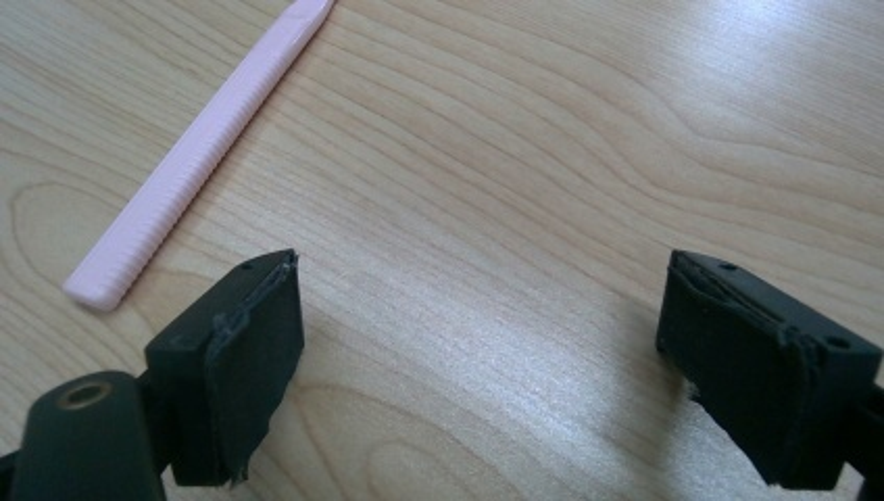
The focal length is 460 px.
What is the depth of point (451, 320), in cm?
10.6
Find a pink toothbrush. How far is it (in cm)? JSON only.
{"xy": [103, 276], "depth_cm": 10.4}
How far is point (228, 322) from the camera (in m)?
0.064
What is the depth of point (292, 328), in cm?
8.4
